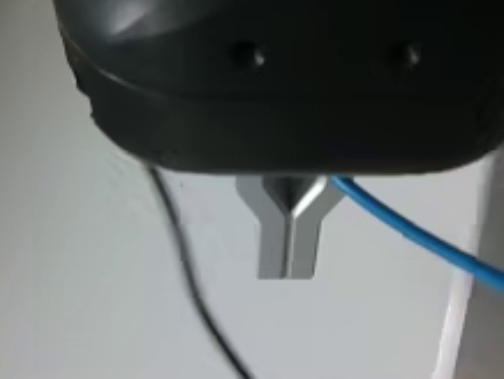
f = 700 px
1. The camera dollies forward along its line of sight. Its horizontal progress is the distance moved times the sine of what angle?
41°.
